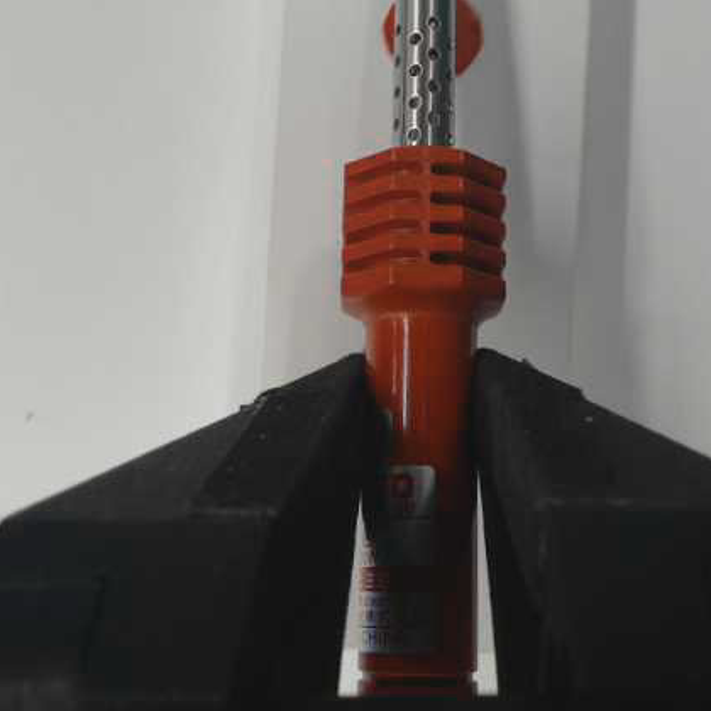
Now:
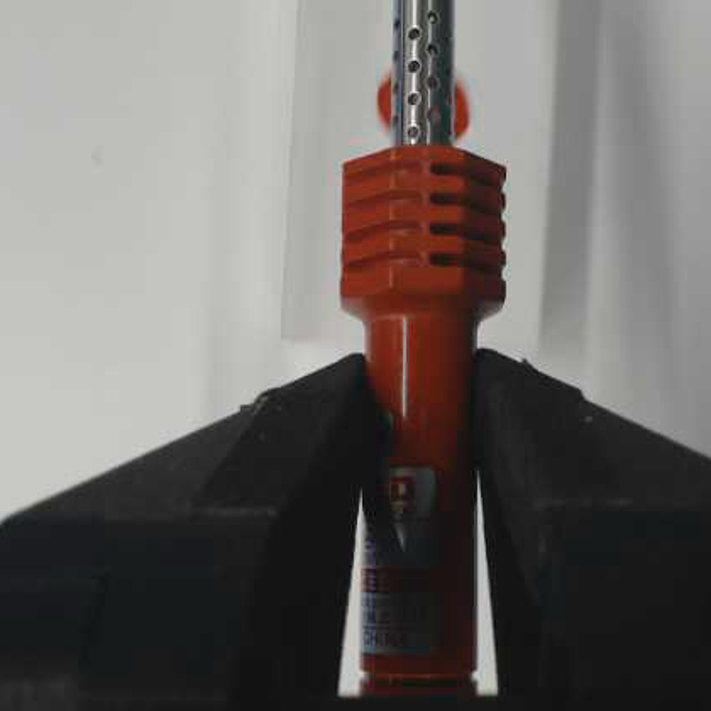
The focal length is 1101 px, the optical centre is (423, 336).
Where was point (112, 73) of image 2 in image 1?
[47, 312]
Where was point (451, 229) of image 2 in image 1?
moved
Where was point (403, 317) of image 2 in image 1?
moved
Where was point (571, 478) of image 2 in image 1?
on the gripper
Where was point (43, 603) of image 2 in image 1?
on the gripper
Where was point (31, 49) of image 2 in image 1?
out of view
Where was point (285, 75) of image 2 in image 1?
[252, 313]
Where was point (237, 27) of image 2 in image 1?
[197, 256]
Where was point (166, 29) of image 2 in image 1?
[112, 259]
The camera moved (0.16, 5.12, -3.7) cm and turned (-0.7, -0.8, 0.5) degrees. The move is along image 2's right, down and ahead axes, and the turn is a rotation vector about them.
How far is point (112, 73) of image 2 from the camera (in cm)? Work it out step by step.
Match in image 1: (47, 312)
Lens distortion: small
With the camera's turn undone = (47, 312) rotated by (0.7, 0.8, -0.5) degrees = (64, 302)
Shift in y = 302 - 73 = 229 px
Pixels from centre = 302 - 336 = -34 px
Depth = (focal length × move down - pixels from centre × move ahead) / shift = (1101 × 5.12 - (-34) × (-3.7)) / 229 = (5637.12 - 125.8) / 229 = 5511.32 / 229 = 24.1 cm
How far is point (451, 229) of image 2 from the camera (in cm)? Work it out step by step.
Match in image 1: it moved, so can't triangulate
Depth ≈ 15.4 cm
